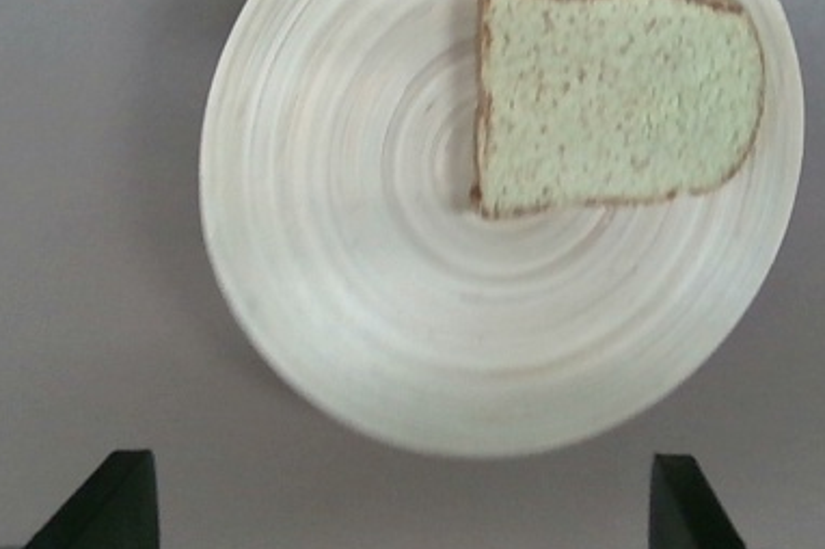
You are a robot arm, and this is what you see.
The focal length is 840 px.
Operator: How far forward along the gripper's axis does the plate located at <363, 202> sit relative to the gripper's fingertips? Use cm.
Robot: It's 25.4 centimetres.
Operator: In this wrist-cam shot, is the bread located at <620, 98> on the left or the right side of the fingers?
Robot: Right, that's it.
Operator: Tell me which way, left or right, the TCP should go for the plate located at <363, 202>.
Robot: left
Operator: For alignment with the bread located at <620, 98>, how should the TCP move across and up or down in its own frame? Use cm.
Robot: Move 9.0 centimetres right and 8.3 centimetres up.
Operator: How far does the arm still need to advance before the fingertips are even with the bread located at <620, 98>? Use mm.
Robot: Something like 253 millimetres.
